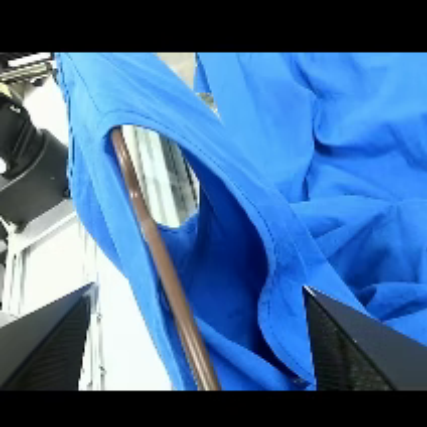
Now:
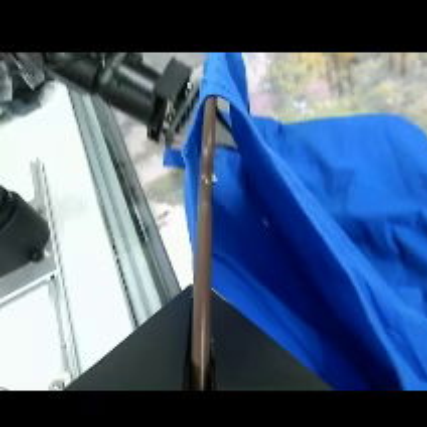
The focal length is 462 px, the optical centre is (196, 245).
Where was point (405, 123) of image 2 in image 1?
out of view
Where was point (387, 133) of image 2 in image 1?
out of view
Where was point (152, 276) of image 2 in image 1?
[170, 207]
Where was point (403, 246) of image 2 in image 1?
out of view
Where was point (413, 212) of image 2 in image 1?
out of view
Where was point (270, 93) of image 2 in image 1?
out of view
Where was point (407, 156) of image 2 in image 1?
out of view
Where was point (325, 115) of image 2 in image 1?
out of view
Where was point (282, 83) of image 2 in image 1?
out of view
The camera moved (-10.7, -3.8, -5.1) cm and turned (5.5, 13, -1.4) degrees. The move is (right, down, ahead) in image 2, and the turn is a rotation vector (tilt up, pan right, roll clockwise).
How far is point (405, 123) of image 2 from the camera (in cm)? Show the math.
Same point in image 1: out of view, so can't triangulate
Estimated depth ≈ 60.2 cm
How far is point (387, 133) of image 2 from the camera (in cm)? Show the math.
Same point in image 1: out of view, so can't triangulate
Estimated depth ≈ 60.7 cm
